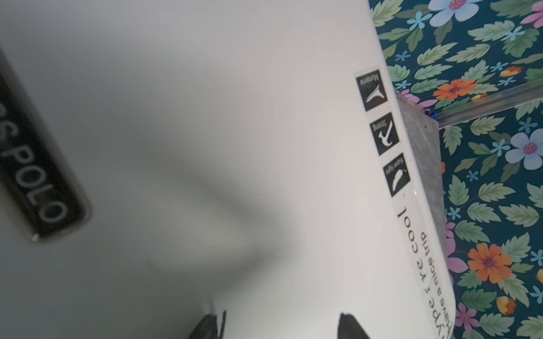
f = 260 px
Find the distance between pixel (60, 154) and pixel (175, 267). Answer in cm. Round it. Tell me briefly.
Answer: 5 cm or so.
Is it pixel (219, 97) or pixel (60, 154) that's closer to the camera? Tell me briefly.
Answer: Pixel (60, 154) is closer.
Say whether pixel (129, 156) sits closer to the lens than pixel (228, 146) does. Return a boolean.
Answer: true
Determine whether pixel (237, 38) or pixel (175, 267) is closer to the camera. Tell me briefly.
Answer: Pretty sure it's pixel (175, 267).
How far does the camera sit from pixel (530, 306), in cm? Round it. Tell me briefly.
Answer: Somewhere near 53 cm.
